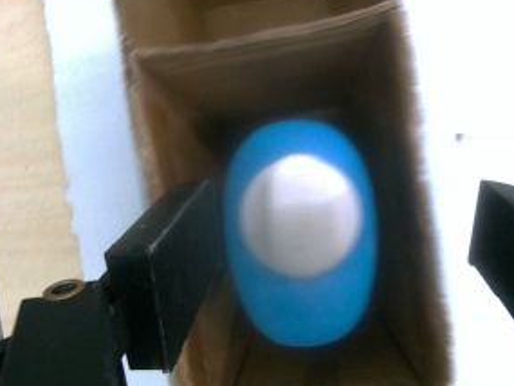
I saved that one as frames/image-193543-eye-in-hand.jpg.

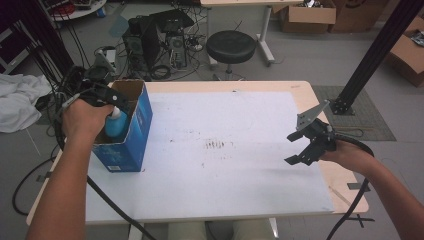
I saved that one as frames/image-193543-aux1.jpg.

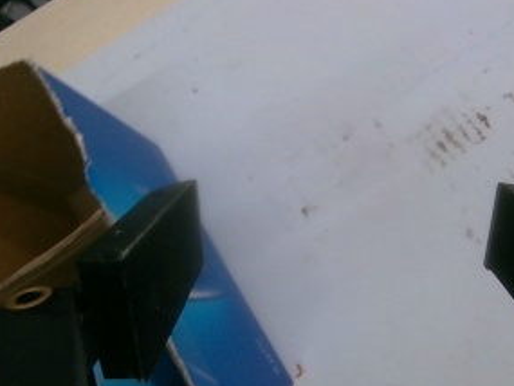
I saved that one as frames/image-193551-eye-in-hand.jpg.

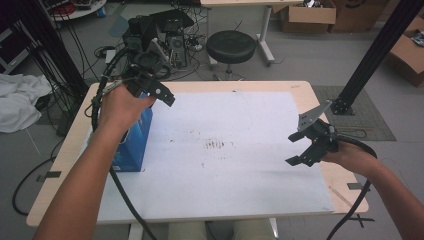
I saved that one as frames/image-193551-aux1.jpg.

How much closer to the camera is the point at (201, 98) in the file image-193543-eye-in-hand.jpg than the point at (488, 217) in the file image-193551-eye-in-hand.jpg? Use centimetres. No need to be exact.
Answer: 13cm
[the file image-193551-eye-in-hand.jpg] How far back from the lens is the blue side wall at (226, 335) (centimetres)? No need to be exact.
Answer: 26cm
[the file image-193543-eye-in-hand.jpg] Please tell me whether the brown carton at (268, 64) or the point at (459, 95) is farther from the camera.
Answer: the point at (459, 95)
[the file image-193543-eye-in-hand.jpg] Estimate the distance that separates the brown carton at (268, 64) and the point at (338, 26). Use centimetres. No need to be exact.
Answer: 3cm
